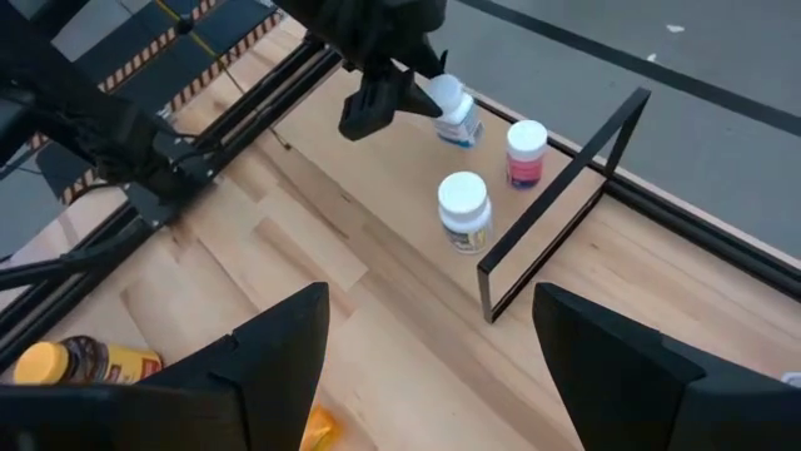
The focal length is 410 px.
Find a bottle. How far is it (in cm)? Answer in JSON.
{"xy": [466, 206], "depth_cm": 36.3}
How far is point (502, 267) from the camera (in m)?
0.43
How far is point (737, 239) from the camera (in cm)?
41.0
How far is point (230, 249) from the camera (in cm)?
57.5
